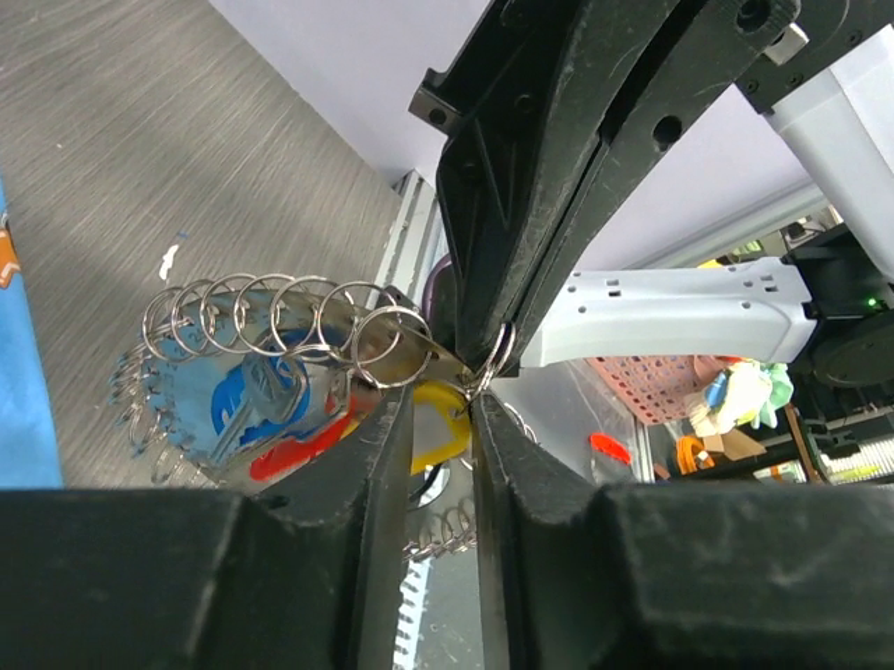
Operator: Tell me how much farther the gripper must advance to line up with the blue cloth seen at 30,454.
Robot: Approximately 3.7 centimetres.
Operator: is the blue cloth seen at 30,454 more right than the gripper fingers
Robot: No.
